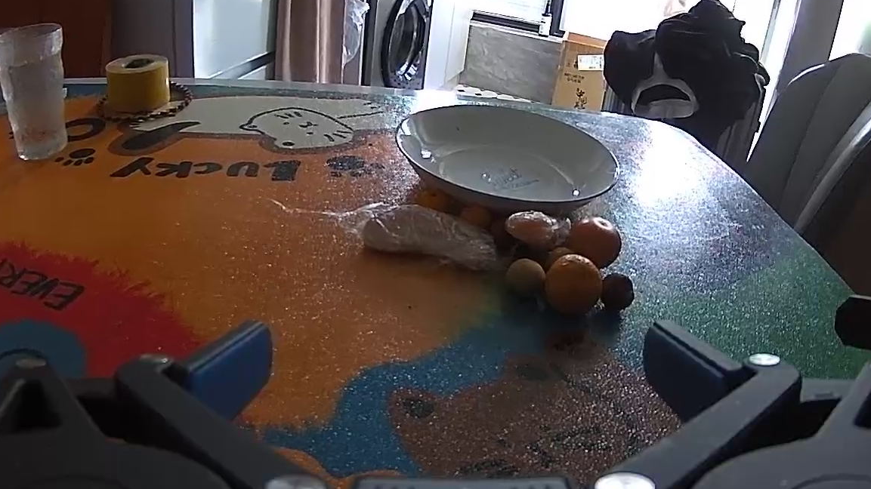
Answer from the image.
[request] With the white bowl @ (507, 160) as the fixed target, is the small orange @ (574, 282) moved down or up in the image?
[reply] Up
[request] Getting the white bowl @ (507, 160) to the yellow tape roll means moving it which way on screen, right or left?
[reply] Left
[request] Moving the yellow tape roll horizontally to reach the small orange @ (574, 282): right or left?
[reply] Right
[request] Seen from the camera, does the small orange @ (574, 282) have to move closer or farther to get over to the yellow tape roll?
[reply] Farther
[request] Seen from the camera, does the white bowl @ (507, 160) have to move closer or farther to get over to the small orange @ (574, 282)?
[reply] Closer
